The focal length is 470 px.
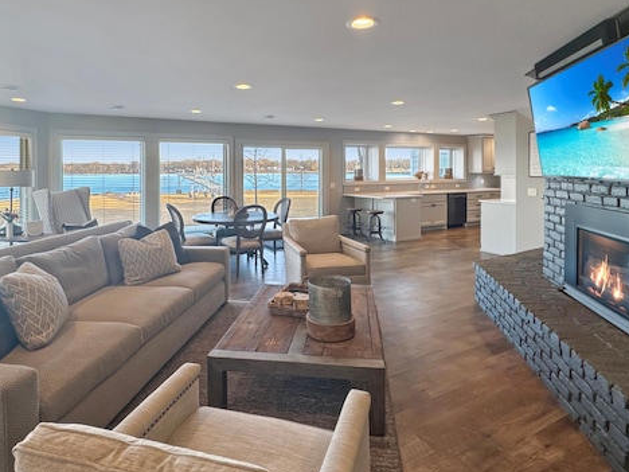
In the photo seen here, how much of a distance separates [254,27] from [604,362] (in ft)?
9.15

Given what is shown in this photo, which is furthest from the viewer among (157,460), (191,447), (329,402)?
(329,402)

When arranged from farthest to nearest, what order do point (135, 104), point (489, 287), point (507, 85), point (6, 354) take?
point (135, 104) > point (507, 85) > point (489, 287) > point (6, 354)

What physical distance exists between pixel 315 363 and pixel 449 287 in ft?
11.8

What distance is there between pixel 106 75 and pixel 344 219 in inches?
250

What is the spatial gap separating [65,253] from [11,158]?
445cm

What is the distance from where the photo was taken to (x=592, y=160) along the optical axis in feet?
10.2

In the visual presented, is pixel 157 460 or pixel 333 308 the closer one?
pixel 157 460

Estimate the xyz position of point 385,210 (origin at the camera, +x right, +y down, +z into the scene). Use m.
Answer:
(1.38, -0.49, 9.52)

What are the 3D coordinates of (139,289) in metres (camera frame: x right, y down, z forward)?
(-1.30, 0.40, 3.44)

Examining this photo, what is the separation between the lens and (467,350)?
3.54 metres

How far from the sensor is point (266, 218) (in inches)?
254

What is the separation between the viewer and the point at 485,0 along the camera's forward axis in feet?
9.13

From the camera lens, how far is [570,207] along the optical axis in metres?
3.65

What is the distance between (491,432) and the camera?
2.40m

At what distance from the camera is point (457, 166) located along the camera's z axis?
11.9 metres

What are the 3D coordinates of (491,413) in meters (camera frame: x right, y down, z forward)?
(0.96, 0.97, 2.59)

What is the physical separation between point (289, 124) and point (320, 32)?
5540mm

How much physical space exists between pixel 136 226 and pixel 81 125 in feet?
13.1

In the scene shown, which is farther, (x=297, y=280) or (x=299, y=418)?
(x=297, y=280)

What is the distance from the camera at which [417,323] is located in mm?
4151

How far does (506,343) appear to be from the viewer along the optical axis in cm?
368

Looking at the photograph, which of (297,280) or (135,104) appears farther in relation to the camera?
(135,104)
